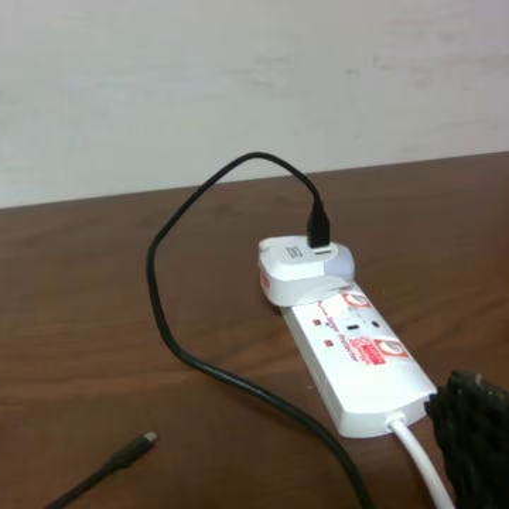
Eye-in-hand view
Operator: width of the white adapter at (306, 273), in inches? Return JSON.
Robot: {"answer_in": 2.8}
